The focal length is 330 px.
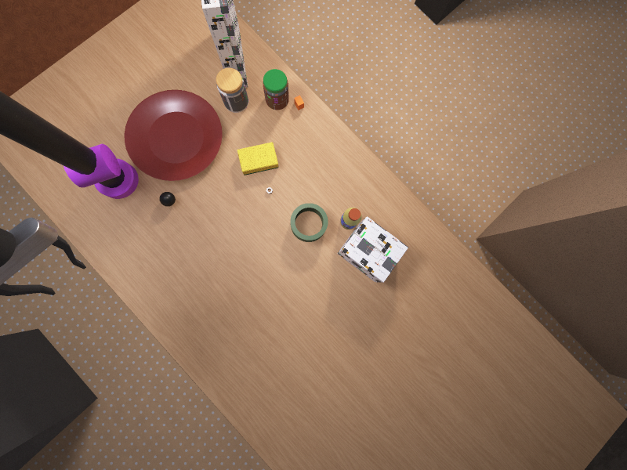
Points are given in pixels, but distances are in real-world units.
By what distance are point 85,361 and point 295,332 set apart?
1144 millimetres

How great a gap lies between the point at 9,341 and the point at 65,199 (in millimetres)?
811

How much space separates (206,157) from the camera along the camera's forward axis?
922 mm

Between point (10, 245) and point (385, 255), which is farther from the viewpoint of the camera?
point (385, 255)

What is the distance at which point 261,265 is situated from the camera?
35.61 inches

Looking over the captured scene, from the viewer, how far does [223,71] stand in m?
0.852

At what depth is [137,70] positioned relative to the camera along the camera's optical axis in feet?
3.149

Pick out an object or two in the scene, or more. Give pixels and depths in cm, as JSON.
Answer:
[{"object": "bottle", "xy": [350, 218], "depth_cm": 82.8}, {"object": "box", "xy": [226, 34], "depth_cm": 75.4}, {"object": "sponge", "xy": [258, 158], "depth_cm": 90.9}, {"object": "jar", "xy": [276, 89], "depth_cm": 86.6}]

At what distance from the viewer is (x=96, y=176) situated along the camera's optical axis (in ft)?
2.543

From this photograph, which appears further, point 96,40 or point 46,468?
point 46,468

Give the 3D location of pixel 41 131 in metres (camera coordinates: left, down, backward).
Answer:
(0.492, -0.188, -0.597)

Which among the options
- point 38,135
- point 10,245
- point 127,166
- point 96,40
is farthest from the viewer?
point 96,40

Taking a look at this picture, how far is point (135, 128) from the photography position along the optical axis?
3.025 feet

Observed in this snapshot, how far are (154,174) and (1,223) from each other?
1.166m

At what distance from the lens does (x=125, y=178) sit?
2.893 ft

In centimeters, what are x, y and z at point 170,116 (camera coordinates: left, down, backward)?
(40.9, -33.9, -94.2)

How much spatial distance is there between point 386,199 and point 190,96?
2.067ft

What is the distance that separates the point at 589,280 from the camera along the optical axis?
1.192 metres
